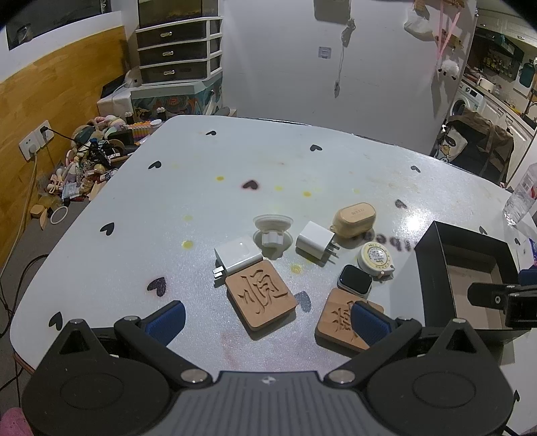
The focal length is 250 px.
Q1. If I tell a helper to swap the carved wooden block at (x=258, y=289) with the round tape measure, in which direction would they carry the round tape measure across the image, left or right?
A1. Left

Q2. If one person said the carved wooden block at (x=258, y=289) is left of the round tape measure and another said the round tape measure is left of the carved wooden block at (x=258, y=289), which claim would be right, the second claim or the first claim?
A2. The first claim

